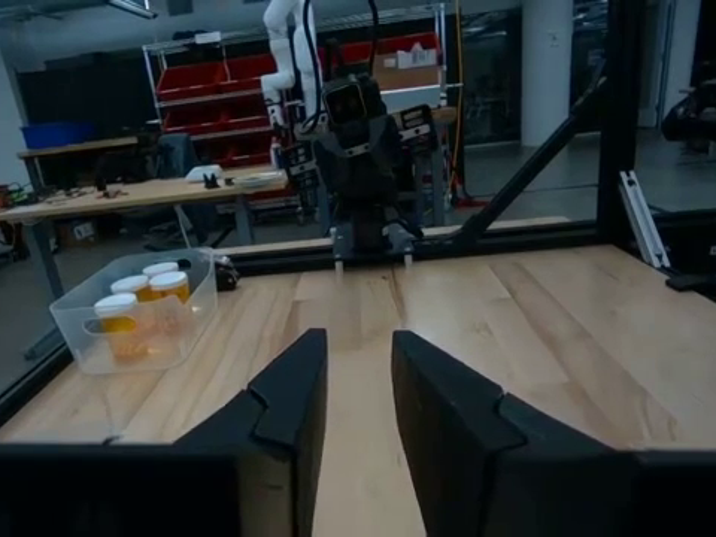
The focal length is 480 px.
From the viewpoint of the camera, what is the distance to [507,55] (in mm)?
4891

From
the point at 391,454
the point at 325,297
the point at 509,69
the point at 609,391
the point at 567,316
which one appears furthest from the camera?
the point at 509,69

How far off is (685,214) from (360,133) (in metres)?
0.556

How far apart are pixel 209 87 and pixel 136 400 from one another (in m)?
4.049

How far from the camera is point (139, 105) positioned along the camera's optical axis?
4.526 m

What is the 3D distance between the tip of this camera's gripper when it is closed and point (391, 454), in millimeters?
273

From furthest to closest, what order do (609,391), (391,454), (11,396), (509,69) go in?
(509,69), (11,396), (609,391), (391,454)

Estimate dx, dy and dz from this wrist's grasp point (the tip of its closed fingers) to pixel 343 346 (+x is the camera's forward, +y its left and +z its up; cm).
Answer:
(40.8, 1.8, -6.4)

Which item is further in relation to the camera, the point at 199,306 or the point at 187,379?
the point at 199,306

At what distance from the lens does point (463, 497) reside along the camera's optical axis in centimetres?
6.8

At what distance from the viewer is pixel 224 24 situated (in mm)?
4565

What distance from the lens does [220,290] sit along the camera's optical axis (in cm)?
71.6

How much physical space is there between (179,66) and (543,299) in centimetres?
428.1

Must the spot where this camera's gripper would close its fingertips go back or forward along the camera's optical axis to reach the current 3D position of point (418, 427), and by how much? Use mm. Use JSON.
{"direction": "back", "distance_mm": 23}

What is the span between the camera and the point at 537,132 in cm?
500.1

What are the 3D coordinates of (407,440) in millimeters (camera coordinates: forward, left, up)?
(93, -9, -33)

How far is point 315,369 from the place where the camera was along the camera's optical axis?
83 mm

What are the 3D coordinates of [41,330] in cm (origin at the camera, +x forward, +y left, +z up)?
(290.7, 201.2, -39.3)

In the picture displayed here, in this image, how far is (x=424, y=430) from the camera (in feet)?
0.274

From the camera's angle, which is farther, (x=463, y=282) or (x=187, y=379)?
(x=463, y=282)

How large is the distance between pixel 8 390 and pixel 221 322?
0.237 metres

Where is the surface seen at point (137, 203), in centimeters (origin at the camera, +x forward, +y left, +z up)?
(211.7, 99.6, 29.3)

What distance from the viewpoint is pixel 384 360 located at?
485 millimetres

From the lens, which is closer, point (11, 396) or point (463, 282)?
point (11, 396)

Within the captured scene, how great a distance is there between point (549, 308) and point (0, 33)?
19.811ft

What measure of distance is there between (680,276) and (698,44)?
17.417 feet

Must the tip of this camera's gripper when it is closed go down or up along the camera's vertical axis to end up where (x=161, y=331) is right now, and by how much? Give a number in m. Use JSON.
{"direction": "down", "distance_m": 0.047}
